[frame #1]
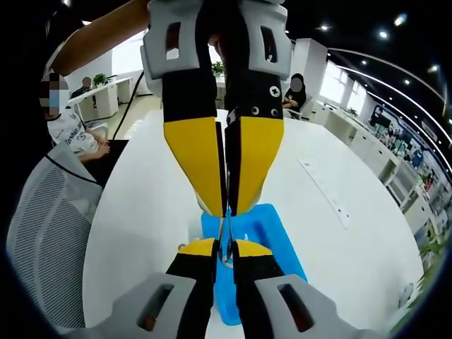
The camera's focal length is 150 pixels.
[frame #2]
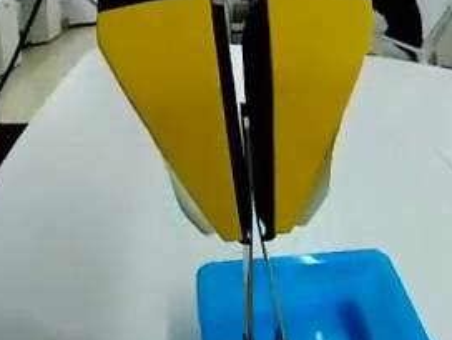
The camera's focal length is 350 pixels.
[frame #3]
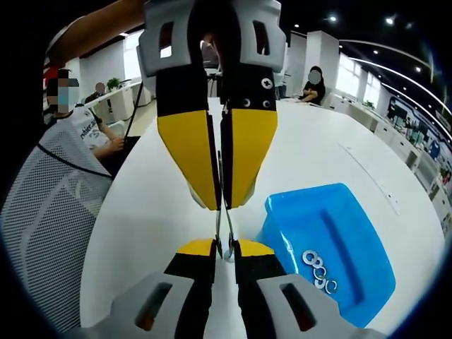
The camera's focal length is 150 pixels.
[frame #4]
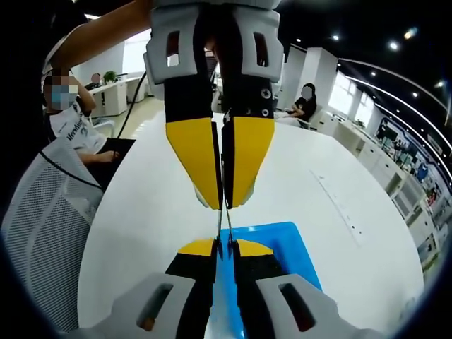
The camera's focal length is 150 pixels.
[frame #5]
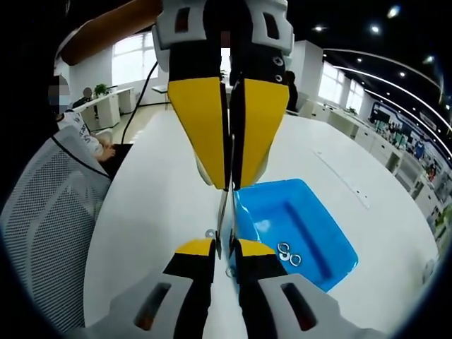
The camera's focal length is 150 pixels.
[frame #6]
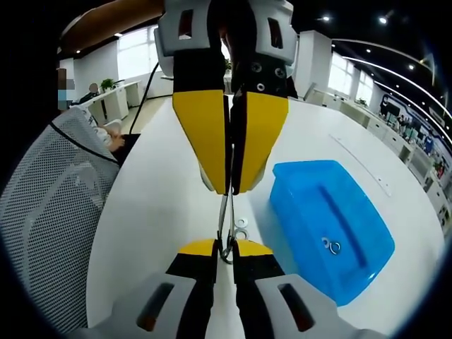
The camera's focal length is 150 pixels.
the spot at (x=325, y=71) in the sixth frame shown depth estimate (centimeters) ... 293.8
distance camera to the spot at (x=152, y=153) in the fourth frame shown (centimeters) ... 37.7
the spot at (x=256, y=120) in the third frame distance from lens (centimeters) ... 6.0
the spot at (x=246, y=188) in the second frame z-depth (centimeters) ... 7.2
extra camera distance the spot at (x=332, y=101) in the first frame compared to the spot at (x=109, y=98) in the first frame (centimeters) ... 172.5
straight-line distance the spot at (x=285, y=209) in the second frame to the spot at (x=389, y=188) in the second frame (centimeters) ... 32.7
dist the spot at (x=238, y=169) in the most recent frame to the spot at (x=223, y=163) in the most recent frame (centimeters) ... 0.9
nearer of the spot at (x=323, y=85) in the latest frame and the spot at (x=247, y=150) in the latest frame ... spot at (x=247, y=150) in the latest frame
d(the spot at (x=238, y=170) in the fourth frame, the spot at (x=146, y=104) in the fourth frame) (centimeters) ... 413.0
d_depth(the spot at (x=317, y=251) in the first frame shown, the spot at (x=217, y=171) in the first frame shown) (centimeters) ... 16.6
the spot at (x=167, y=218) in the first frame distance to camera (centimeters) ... 25.2
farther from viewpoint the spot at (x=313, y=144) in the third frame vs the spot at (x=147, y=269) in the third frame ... spot at (x=313, y=144) in the third frame
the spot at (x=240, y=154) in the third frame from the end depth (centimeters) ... 7.0
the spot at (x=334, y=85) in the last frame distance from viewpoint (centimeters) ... 330.4
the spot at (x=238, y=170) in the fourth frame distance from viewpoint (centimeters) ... 7.3
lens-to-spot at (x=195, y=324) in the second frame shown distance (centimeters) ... 22.1
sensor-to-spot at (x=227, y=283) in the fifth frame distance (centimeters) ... 14.0
